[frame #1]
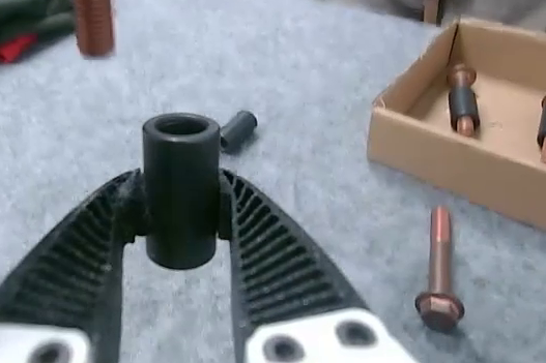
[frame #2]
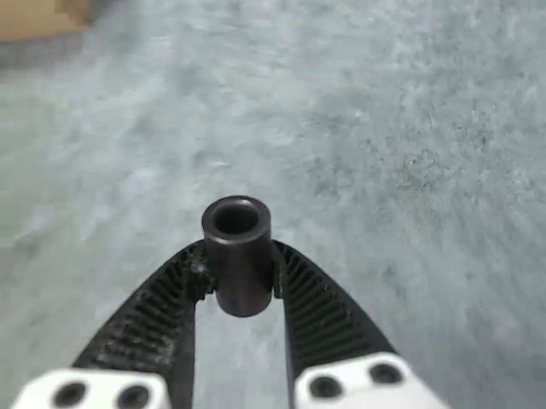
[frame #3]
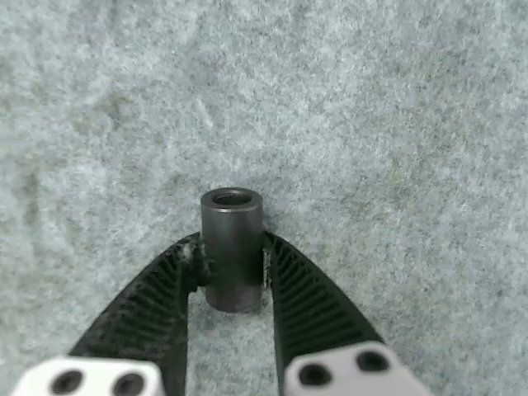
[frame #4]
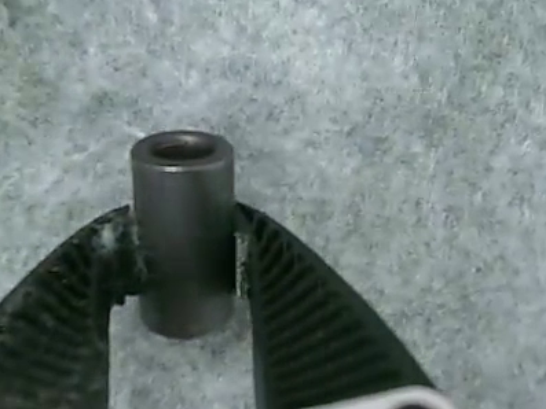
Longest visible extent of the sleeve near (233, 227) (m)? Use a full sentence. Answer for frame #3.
In the real world, the longest dimension of the sleeve near (233, 227) is about 0.039 meters.
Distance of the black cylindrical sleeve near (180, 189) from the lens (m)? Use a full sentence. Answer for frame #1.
The camera is separated from the black cylindrical sleeve near (180, 189) by 0.114 meters.
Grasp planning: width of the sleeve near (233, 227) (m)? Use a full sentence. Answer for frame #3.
Width-wise, the sleeve near (233, 227) comes in at 0.017 meters.
